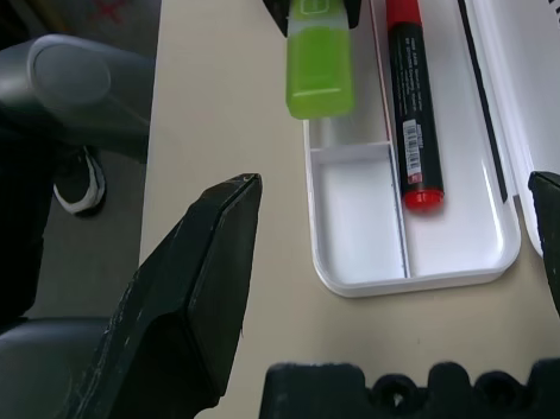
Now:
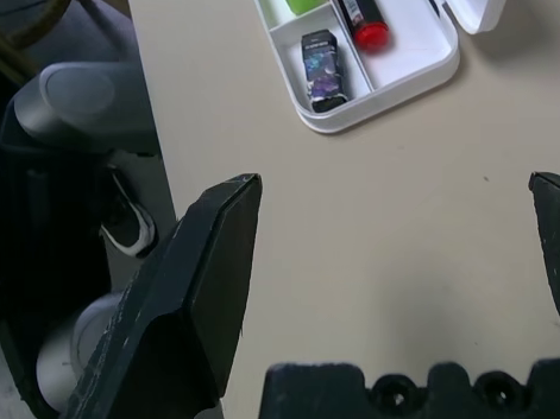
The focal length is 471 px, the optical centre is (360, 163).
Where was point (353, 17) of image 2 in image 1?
[411, 173]
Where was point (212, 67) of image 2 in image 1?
[231, 157]
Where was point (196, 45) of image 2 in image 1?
[221, 123]
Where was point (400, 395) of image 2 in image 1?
on the gripper
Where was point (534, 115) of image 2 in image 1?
out of view
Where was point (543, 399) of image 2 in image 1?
on the gripper
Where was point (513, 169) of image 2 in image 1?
out of view
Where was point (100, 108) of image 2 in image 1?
[87, 100]
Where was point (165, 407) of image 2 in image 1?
on the gripper
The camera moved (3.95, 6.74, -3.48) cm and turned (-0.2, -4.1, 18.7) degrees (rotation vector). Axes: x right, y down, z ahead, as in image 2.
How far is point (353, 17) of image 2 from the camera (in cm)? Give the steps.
Match in image 1: (411, 173)
Lens distortion: small
Without the rotation = (411, 173) rotated by (0.2, 4.1, -18.7) degrees = (445, 149)
Disparity in y = 149 - 17 = 132 px
Pixels from centre = 149 - 163 = -14 px
Depth = (focal length * move down - pixels from centre * move ahead) / disparity = (471 * 6.74 - (-14) * (-3.48)) / 132 = (3174.54 - 48.72) / 132 = 3125.82 / 132 = 23.7 cm
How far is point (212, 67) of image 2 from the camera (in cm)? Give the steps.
Match in image 1: (231, 157)
Lens distortion: small
Without the rotation = (231, 157) rotated by (0.2, 4.1, -18.7) degrees = (271, 191)
Disparity in y = 191 - 67 = 124 px
Pixels from centre = 191 - 163 = 28 px
Depth = (focal length * move down - pixels from centre * move ahead) / disparity = (471 * 6.74 - 28 * (-3.48)) / 124 = (3174.54 - (-97.44)) / 124 = 3271.98 / 124 = 26.4 cm
